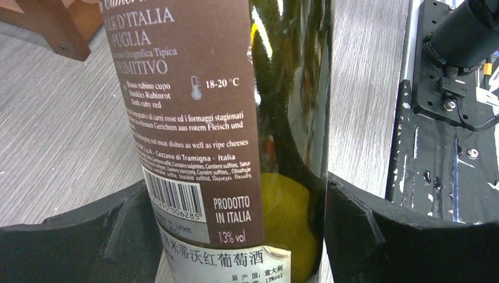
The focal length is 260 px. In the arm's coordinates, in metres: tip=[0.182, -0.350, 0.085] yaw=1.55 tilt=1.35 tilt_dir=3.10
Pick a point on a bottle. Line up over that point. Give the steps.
Bottle: pixel (222, 62)
Spot straight below the gripper: (245, 173)
Gap right in the image ≈ -0.015 m
Gap up in the image ≈ -0.008 m (measured in the arm's xy plane; from this camera angle, the point appears above the landing spot)
Image right, in the arm's axes = (cos(yaw), sin(yaw)) = (cos(1.55), sin(1.55)) = (0.021, 1.000)
Image up, in the arm's axes = (-sin(yaw), cos(yaw)) = (-1.000, 0.021)
Move = gap right * image right + gap up * image up = -0.015 * (0.021, 1.000) + (-0.008) * (-1.000, 0.021) = (0.008, -0.015) m
New position = tip + move = (0.182, -0.350) + (0.008, -0.015) = (0.190, -0.365) m
Length of the move = sqrt(0.008^2 + (-0.015)^2) = 0.017 m
Lined up before moving (within 0.02 m)? 0.017 < 0.02, so yes
